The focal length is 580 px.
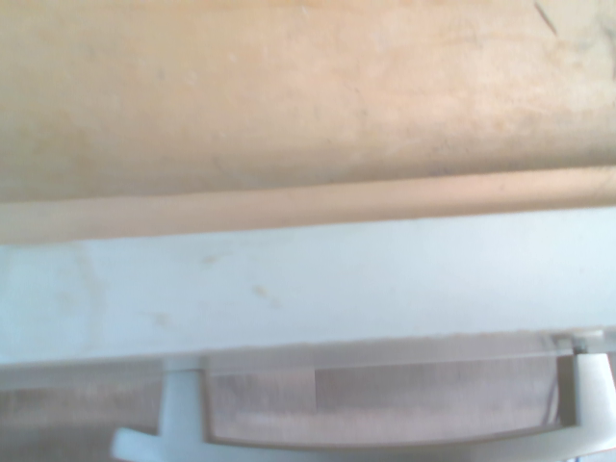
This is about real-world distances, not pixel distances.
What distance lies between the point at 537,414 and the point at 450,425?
13.8 cm

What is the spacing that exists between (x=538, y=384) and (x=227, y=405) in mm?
494

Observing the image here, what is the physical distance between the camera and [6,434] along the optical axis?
0.923m

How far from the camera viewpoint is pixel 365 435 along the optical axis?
91.9 centimetres

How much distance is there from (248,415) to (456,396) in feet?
1.084

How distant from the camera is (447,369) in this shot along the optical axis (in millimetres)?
940

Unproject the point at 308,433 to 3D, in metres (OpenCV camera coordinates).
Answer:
(-0.001, 0.326, 0.920)

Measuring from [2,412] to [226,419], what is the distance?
1.167 ft

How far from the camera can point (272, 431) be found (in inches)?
36.25

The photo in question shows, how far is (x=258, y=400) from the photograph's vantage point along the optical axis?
3.055ft

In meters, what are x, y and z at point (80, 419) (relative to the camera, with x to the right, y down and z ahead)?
(-0.360, 0.305, 0.928)

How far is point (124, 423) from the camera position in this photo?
926 mm

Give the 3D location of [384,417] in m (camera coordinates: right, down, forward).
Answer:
(0.119, 0.302, 0.925)

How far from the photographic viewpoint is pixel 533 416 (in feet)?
3.031

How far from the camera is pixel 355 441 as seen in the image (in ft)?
3.017

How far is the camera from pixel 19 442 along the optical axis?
0.920 meters

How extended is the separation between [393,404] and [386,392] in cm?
2.1

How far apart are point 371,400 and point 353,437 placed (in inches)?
2.42
